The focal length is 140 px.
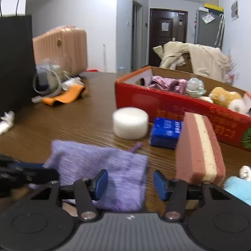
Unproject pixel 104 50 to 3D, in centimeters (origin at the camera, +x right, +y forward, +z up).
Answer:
(-42.3, 252.6, 148.3)

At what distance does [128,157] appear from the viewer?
0.170 meters

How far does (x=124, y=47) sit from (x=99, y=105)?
290.1cm

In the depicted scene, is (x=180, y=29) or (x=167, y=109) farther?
(x=180, y=29)

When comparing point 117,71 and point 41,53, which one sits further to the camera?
point 117,71

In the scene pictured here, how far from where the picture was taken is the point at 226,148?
209 millimetres

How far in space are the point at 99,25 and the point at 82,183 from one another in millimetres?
2985

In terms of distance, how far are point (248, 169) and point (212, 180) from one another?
0.355ft

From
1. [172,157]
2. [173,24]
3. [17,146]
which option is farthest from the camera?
[173,24]

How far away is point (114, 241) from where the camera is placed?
0.036 metres

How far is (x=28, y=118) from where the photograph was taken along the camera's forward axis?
30.6cm

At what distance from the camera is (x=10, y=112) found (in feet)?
0.917

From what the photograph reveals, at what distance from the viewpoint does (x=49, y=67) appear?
44.6 cm

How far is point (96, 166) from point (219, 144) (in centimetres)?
21.3

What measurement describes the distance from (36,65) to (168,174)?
0.556 m

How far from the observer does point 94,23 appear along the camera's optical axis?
2.260 m

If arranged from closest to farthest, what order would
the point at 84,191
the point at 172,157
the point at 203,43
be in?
the point at 84,191, the point at 172,157, the point at 203,43

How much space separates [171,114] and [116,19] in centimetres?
271.9

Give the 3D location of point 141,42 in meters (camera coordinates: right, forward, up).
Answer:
(0.439, 3.643, 2.408)

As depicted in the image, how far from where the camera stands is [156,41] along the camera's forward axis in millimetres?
3909

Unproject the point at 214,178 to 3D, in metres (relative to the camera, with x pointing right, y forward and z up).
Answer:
(0.068, 0.088, -0.039)

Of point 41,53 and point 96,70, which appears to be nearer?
point 41,53

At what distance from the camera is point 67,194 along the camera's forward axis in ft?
0.267
